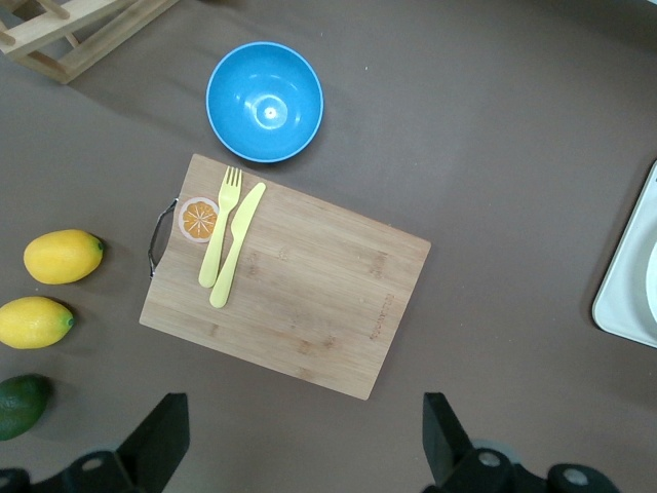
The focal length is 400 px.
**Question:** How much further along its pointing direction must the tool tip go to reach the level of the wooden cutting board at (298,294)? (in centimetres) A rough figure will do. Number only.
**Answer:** 37

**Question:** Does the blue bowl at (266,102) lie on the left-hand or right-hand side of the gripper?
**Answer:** left

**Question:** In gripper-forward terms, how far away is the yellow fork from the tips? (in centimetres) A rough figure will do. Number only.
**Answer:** 35

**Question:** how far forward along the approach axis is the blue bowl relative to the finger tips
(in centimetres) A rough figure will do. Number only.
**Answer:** 36

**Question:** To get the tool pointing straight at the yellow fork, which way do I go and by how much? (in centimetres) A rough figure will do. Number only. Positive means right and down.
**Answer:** (-13, -6)

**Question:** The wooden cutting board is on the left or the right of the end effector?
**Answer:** left

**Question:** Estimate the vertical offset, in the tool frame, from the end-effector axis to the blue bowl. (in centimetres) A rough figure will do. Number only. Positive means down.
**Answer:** -22

